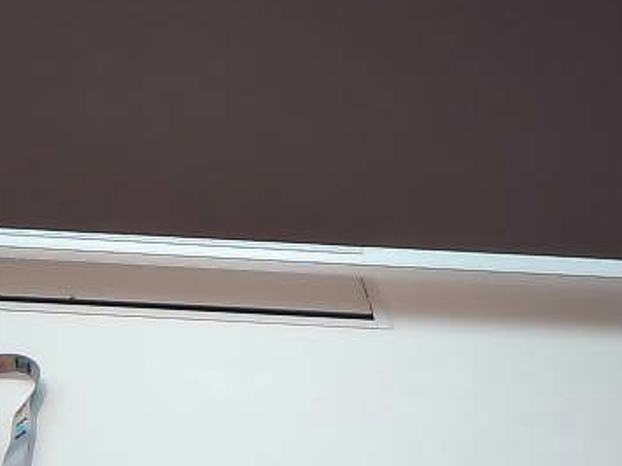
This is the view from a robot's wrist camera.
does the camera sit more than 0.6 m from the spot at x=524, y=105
Yep
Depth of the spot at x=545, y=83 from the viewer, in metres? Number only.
0.722
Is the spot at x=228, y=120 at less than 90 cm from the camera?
Yep
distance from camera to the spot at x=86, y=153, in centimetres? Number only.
71.9
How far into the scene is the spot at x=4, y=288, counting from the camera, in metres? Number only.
0.657
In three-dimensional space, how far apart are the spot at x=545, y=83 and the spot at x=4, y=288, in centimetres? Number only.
50.0
